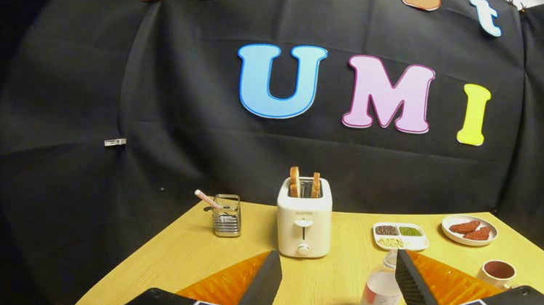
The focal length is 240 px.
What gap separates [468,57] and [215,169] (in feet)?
3.81

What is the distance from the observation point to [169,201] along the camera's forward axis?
920mm

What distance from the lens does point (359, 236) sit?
60.1 cm

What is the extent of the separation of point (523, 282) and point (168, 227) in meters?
0.97

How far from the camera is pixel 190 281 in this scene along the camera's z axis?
1.325ft

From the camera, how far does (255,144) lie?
2.773ft

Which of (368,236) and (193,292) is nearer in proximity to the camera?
(193,292)

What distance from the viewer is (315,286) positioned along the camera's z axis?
0.40 m

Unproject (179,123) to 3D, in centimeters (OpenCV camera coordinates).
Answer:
(-35.9, -12.3, 86.1)

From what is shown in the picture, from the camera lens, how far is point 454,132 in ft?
2.44

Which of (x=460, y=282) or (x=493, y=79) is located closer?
(x=460, y=282)

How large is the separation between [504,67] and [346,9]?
816mm

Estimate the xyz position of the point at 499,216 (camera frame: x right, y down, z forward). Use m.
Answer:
(1.127, 0.394, 0.760)

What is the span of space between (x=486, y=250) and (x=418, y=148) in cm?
50.8

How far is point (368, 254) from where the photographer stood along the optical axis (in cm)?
50.0

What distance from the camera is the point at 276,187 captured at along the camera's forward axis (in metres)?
0.86

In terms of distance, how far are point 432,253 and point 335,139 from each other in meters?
0.53

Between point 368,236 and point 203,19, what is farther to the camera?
point 203,19

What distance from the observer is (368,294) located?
0.25 metres

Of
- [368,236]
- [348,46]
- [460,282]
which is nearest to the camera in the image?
[460,282]

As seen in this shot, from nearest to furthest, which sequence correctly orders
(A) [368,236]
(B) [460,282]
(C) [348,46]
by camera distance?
(B) [460,282], (A) [368,236], (C) [348,46]

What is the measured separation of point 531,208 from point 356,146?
992 millimetres

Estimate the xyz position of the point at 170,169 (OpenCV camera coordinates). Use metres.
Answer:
(-0.413, 0.071, 0.895)
